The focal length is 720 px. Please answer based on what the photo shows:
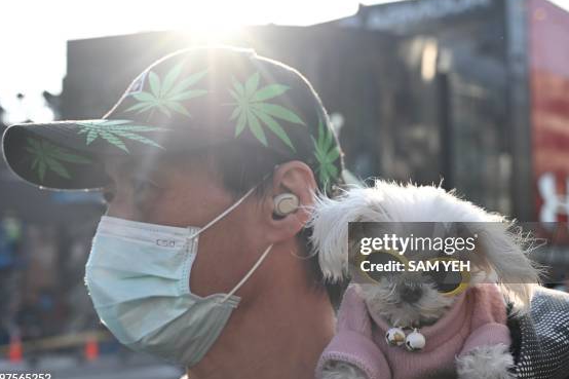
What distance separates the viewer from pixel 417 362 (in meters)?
1.25

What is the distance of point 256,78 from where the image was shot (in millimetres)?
1571

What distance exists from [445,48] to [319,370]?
9928mm

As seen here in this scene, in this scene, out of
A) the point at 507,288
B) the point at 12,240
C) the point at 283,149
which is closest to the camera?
the point at 507,288

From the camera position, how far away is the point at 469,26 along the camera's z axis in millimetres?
10485

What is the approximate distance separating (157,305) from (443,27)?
980 centimetres

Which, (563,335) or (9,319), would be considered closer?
(563,335)

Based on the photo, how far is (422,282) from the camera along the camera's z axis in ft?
4.03

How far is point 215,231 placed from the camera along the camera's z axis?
5.16 feet

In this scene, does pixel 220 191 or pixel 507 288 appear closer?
pixel 507 288

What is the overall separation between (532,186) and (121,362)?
6.78 m

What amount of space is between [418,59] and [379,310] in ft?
30.2

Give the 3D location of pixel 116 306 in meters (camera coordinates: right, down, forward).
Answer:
(-0.37, 0.26, 1.59)

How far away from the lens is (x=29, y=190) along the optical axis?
29.4 ft

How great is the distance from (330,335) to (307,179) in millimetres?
353

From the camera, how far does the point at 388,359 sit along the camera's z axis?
1284 millimetres

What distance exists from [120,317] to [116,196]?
27 centimetres

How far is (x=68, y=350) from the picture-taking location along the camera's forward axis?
39.4ft

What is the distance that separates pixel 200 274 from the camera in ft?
5.17

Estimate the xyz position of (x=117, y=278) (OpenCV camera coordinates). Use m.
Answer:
(-0.37, 0.20, 1.61)

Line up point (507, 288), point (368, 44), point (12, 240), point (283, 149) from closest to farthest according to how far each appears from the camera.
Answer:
1. point (507, 288)
2. point (283, 149)
3. point (368, 44)
4. point (12, 240)

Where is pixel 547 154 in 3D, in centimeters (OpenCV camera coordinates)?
(383, -51, 1045)

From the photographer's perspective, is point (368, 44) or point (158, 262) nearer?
point (158, 262)
